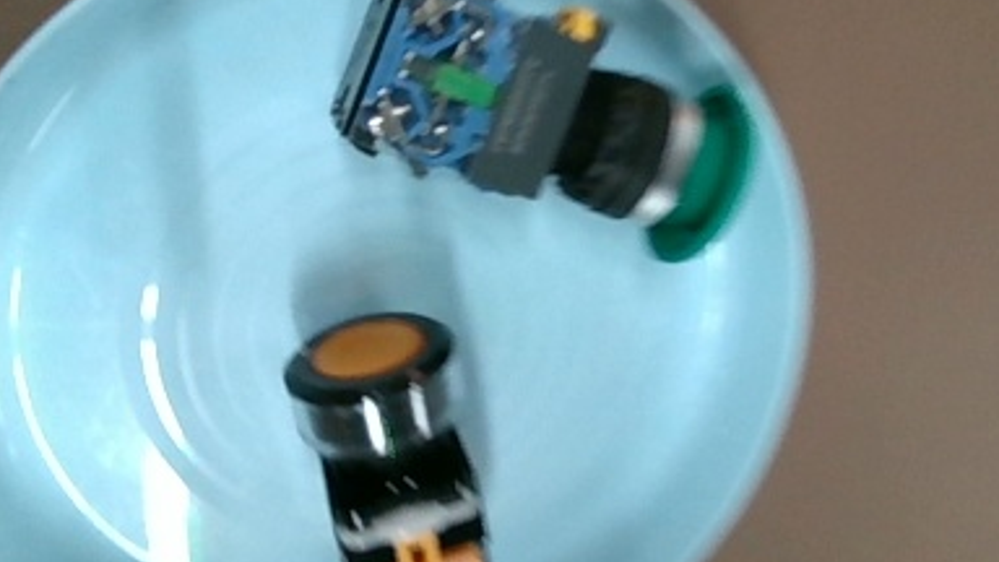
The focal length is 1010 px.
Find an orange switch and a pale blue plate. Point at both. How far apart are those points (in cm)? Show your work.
Orange switch: pixel (381, 485), depth ≈ 20.1 cm
Pale blue plate: pixel (48, 290), depth ≈ 20.0 cm
Offset across the image ≈ 7.7 cm
Depth offset = 20.1 - 20.0 = 0.1 cm
Total distance = √(offset across the image² + depth offset²) = √(7.7² + 0.1²) = 7.7 cm
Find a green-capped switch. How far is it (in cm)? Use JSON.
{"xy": [542, 115], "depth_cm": 18.3}
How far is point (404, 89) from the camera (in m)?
0.181
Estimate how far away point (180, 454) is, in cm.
21.9
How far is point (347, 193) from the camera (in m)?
0.211
